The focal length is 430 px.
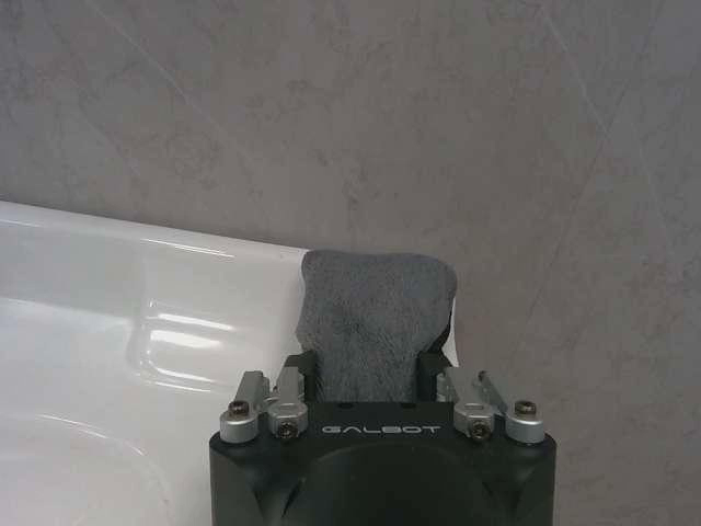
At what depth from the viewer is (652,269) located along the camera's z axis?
1.064 ft

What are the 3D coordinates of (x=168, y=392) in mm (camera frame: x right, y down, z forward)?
(-112, 80, 269)

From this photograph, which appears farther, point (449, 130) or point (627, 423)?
point (627, 423)

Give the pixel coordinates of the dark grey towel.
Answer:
(378, 312)

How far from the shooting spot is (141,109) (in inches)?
10.93

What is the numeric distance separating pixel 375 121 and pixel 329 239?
9.1 cm

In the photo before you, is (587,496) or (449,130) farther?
(587,496)

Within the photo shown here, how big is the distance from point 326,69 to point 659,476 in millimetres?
504

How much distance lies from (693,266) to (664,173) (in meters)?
0.086

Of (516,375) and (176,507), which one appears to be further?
(516,375)

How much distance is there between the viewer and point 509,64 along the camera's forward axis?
0.260 metres

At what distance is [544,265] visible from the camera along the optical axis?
326mm

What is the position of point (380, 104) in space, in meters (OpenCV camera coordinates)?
(0.022, -0.104, 0.274)

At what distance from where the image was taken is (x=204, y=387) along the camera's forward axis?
0.897ft

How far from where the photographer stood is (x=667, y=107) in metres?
0.269

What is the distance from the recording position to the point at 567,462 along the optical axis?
0.428 meters

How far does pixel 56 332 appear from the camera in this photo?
0.973 feet

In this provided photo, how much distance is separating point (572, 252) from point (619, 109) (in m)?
0.103
